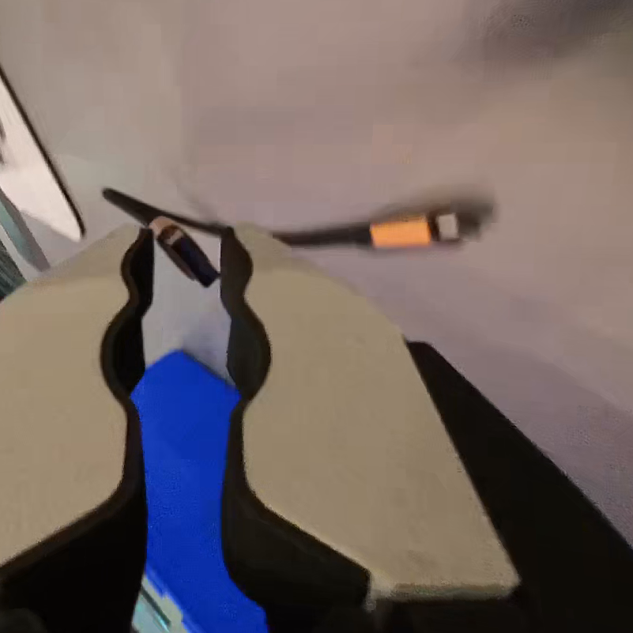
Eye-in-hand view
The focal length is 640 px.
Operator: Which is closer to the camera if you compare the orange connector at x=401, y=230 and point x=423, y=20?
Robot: Point x=423, y=20.
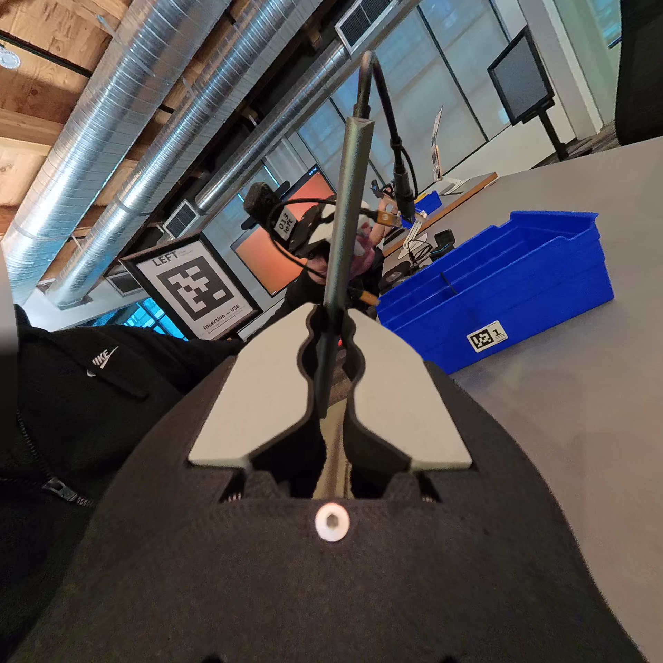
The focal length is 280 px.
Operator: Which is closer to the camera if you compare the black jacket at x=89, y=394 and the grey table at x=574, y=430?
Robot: The grey table.
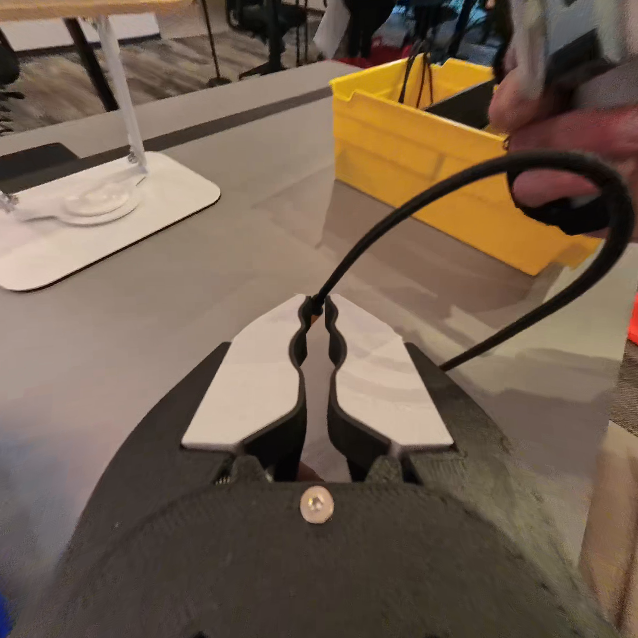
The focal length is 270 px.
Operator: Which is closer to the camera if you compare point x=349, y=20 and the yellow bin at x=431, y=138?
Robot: The yellow bin at x=431, y=138.
